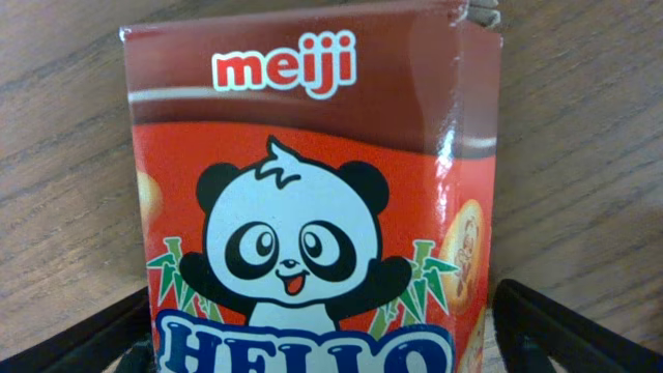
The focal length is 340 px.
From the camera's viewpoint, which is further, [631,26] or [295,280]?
[631,26]

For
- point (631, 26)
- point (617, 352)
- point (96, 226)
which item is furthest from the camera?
point (96, 226)

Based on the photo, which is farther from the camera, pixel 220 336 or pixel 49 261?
pixel 49 261

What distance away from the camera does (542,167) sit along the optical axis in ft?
0.301

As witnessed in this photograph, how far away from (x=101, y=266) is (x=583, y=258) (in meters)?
0.146

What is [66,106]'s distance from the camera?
3.98 inches

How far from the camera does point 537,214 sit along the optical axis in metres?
0.094

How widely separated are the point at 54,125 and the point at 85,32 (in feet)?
0.098

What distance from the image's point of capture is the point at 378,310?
62 mm

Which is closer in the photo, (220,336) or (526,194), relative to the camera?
(220,336)

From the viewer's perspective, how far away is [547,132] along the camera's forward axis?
0.090 metres

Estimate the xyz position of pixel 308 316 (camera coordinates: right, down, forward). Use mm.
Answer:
(-4, 25, 64)

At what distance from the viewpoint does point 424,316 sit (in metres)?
0.062

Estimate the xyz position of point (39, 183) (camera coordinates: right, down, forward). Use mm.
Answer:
(-91, 0, 105)

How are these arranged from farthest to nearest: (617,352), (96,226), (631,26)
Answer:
(96,226)
(631,26)
(617,352)

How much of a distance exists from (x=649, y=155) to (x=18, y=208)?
0.614 feet

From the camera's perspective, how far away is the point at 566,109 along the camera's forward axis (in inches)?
3.51

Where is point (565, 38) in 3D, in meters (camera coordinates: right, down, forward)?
(0.062, -0.038, 0.087)

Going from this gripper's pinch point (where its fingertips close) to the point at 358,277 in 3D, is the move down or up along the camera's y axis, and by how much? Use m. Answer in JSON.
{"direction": "up", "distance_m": 0.018}

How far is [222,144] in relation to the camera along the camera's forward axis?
63 millimetres

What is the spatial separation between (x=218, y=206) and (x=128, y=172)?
0.055 m

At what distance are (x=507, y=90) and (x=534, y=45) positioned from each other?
13 millimetres

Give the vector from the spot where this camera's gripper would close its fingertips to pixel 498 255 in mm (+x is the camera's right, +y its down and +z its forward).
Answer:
(49, -15, 1)

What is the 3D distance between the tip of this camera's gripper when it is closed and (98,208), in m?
0.078

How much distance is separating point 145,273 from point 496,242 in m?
0.108

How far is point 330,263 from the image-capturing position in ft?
0.206

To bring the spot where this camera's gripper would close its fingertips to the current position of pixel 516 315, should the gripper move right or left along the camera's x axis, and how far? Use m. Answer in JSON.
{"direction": "right", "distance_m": 0.046}
